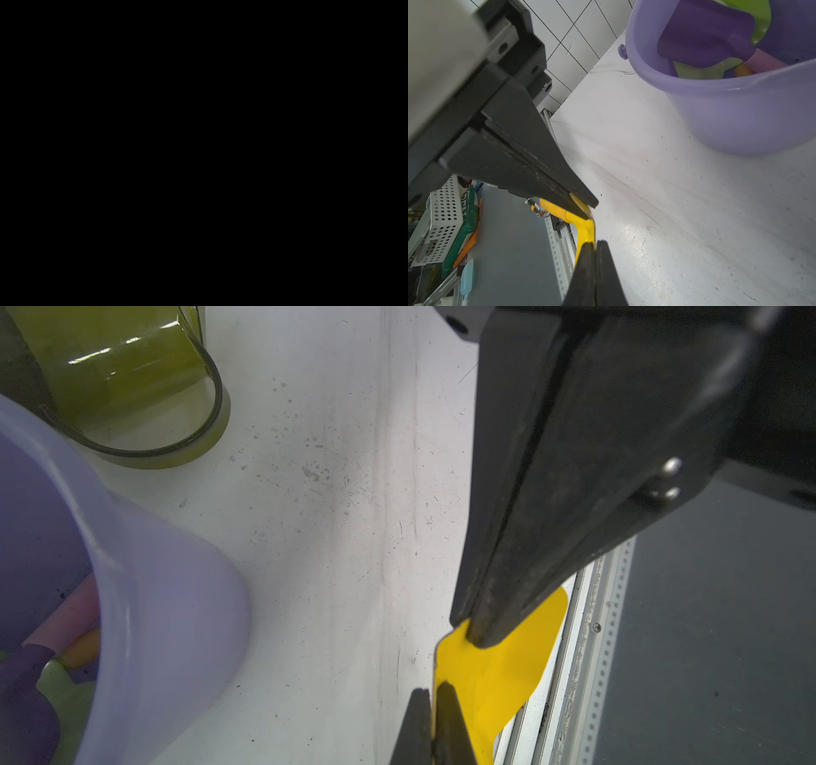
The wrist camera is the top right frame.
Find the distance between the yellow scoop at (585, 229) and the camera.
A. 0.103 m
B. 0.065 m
A
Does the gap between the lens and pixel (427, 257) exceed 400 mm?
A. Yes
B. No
A
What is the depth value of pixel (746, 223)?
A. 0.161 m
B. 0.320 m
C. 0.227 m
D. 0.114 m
C
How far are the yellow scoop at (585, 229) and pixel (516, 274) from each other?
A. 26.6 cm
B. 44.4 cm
B
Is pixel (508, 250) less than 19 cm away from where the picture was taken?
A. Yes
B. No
B
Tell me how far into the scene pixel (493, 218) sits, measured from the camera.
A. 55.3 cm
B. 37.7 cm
A
